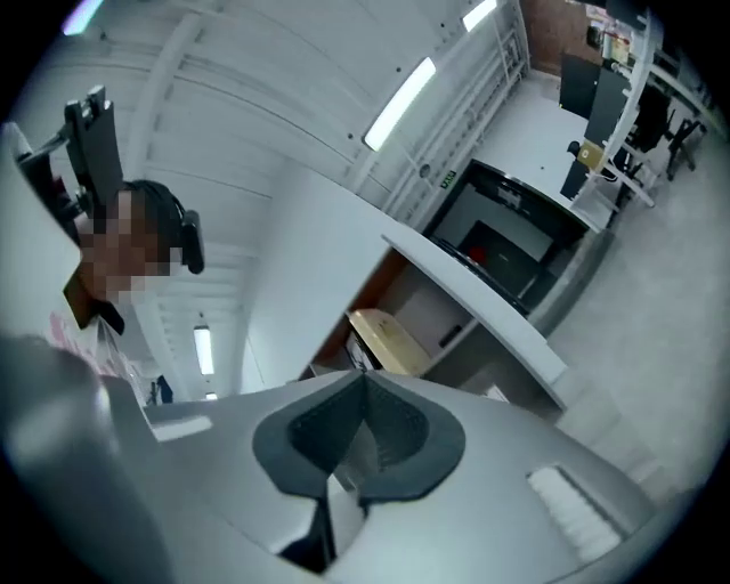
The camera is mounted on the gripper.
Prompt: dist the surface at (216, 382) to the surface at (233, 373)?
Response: 0.52 meters.

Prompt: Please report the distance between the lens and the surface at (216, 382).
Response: 2.65 meters.

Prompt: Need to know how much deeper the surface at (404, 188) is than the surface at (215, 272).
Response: 0.73 meters.

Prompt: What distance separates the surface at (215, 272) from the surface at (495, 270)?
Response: 4.30 meters.

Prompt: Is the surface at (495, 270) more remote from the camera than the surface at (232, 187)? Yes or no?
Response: Yes.

